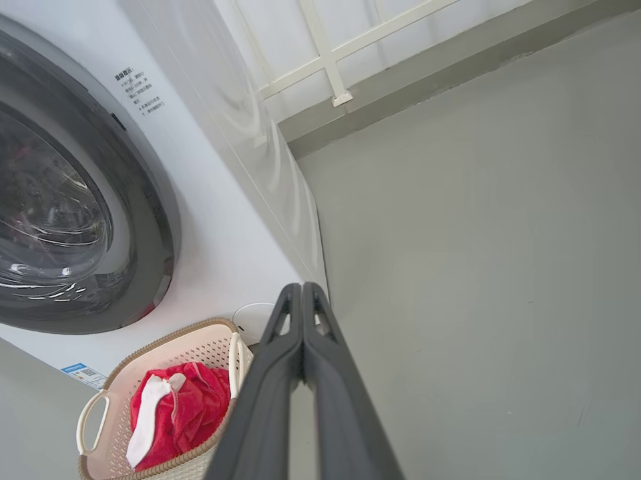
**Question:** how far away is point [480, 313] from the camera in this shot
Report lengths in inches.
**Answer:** Maybe 19.7 in.

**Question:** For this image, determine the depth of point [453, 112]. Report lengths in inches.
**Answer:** Its depth is about 37.2 in.

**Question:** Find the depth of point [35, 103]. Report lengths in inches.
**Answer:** It's roughly 11.0 in from the lens.

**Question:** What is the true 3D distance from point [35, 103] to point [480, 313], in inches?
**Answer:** 23.5 in or so.

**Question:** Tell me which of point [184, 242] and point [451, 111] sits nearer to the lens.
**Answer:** Point [184, 242].

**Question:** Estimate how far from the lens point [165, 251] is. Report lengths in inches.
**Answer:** It's 15.9 in away.

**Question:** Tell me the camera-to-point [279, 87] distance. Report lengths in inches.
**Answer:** Somewhere near 43.7 in.

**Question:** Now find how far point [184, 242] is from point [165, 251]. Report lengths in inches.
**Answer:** Close to 1.6 in.

